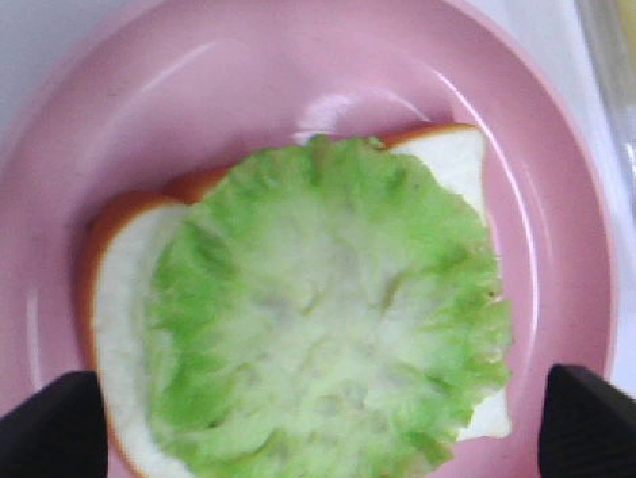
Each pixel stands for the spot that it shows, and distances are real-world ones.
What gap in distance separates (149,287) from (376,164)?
2.86 inches

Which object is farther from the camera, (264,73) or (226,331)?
(264,73)

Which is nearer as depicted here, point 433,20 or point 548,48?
point 433,20

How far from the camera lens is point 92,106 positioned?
0.17 metres

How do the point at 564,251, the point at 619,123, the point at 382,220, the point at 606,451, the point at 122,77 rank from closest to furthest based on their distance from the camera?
1. the point at 606,451
2. the point at 122,77
3. the point at 382,220
4. the point at 564,251
5. the point at 619,123

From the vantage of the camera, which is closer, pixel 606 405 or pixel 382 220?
pixel 606 405

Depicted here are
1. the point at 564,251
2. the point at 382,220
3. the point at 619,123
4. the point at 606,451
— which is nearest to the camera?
the point at 606,451

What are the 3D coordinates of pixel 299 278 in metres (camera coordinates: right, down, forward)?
(-0.005, 0.011, 0.186)

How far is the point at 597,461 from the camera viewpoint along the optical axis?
100 millimetres

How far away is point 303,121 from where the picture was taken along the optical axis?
0.21 metres

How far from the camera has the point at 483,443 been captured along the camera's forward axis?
24.7 centimetres

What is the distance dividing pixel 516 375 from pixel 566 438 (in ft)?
0.47

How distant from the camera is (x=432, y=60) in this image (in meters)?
0.21

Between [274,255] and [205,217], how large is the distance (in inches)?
0.87

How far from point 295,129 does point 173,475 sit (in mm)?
106

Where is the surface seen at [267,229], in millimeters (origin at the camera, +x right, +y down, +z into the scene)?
(-14, -3, 180)

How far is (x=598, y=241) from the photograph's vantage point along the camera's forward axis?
23.5 centimetres

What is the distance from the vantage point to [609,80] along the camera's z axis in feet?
0.89

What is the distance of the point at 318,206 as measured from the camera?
0.613 feet

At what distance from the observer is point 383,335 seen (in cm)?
20.3

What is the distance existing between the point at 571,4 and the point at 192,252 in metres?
0.18

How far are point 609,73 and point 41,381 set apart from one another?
235 mm

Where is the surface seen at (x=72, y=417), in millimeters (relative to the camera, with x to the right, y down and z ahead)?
(-38, 28, 104)
